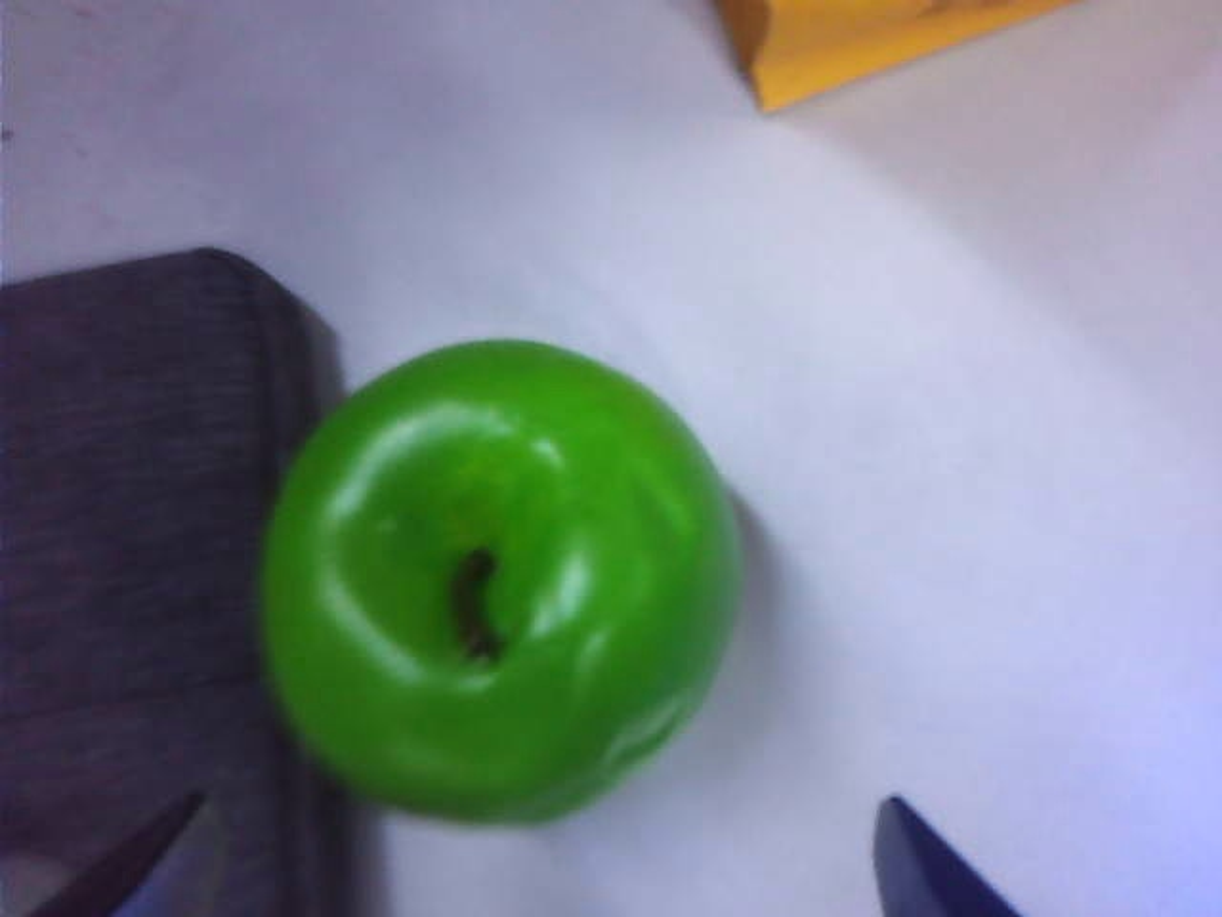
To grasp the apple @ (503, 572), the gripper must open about 7.3 centimeters.
